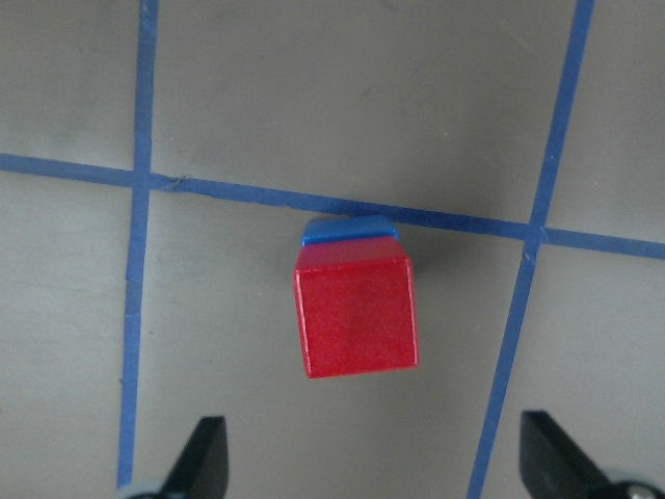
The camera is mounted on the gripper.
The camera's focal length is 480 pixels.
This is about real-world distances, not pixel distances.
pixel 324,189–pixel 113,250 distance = 133mm
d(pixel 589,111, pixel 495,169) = 62mm
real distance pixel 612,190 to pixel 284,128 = 198mm
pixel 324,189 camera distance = 284mm
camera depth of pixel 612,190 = 286mm
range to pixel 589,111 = 276mm
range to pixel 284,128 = 276mm
